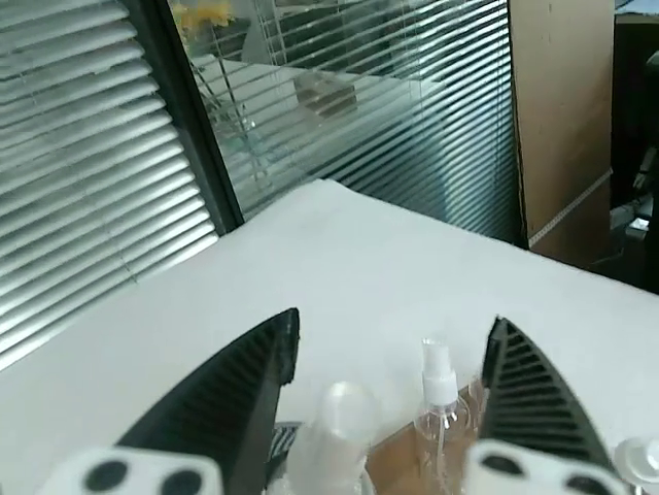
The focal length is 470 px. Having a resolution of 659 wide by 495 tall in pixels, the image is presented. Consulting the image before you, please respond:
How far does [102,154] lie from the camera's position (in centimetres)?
62.9

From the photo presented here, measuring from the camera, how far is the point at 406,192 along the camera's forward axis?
3.433 ft

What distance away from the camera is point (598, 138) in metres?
1.207

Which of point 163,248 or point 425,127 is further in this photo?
point 425,127

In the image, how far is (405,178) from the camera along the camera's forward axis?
1.029 metres

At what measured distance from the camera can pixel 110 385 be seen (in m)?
0.537

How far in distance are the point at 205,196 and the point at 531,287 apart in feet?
1.590

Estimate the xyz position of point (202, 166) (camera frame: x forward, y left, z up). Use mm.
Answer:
(711, 185, 113)

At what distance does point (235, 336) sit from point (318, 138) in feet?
1.443

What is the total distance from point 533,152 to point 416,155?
26.7 cm

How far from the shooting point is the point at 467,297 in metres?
0.519

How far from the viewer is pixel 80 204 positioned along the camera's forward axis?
0.631 meters

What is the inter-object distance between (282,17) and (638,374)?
670 millimetres

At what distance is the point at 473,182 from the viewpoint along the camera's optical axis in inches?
46.14

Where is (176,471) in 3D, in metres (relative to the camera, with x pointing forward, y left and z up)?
(0.073, 0.023, -0.036)

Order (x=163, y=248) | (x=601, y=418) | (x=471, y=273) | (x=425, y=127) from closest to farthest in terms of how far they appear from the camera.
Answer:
1. (x=601, y=418)
2. (x=471, y=273)
3. (x=163, y=248)
4. (x=425, y=127)

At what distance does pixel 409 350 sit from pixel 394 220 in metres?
0.232

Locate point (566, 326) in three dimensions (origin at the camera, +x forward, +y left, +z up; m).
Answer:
(0.461, -0.238, -0.083)

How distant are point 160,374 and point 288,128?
0.466m

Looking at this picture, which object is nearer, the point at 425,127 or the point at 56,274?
the point at 56,274

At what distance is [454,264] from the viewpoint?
1.852 ft

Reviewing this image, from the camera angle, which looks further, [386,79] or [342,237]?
[386,79]

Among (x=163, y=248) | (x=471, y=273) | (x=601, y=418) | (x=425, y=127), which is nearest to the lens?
(x=601, y=418)
